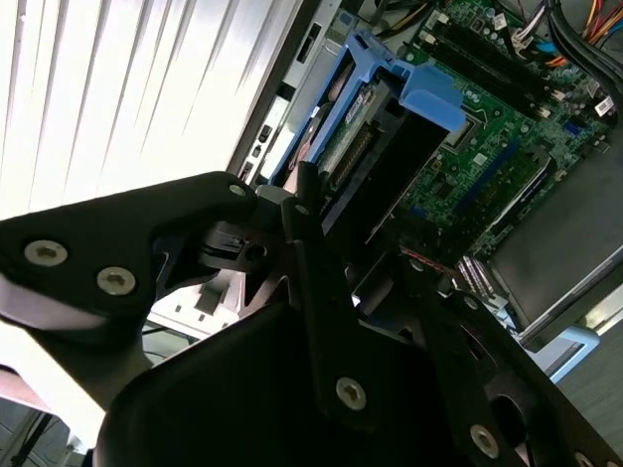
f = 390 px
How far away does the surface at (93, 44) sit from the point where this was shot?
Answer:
From the viewpoint of this photo, the surface at (93, 44) is 16.7 in away.
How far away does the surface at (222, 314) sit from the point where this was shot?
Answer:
From the viewpoint of this photo, the surface at (222, 314) is 24.7 in away.
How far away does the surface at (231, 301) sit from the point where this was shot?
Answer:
From the viewpoint of this photo, the surface at (231, 301) is 23.6 in away.
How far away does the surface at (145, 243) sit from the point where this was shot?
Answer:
From the viewpoint of this photo, the surface at (145, 243) is 3.1 in away.
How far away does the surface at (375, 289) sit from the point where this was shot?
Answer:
From the viewpoint of this photo, the surface at (375, 289) is 5.0 in away.
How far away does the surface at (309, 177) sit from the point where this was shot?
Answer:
From the viewpoint of this photo, the surface at (309, 177) is 5.5 in away.
